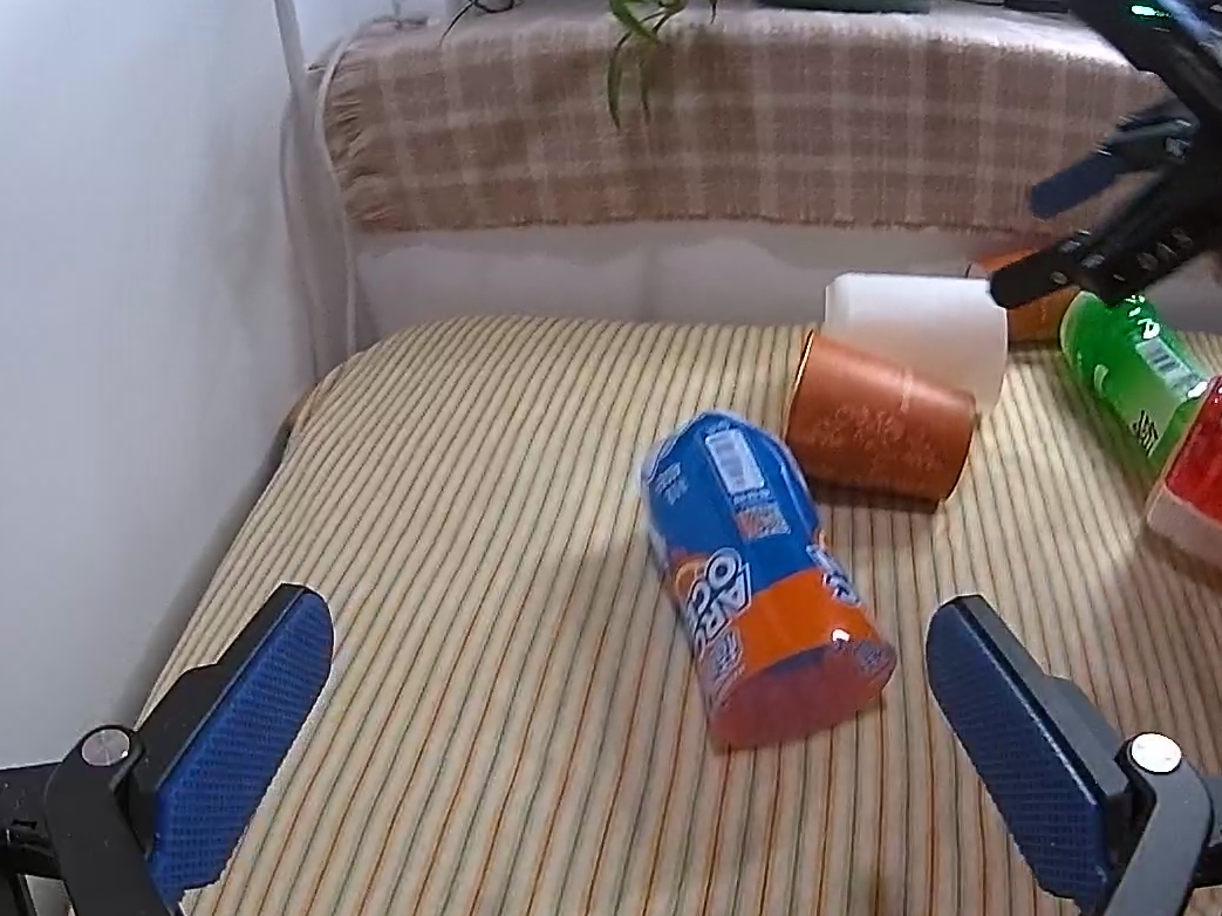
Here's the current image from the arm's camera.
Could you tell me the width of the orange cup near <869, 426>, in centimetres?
5.6
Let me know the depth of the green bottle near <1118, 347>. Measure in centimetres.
33.1
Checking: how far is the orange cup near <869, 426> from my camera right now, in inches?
11.6
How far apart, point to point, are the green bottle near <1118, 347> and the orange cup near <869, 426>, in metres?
0.177
